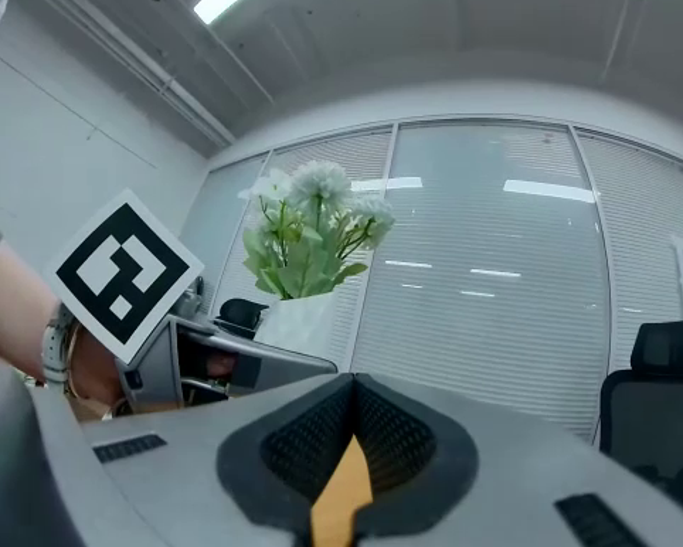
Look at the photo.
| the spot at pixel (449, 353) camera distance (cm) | 72.5 |
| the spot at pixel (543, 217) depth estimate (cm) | 67.7 |
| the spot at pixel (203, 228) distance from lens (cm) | 176.8 |
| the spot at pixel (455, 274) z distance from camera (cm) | 79.8 |
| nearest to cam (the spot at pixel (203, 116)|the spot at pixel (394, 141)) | spot at pixel (394, 141) |
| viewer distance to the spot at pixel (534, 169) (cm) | 73.5 |
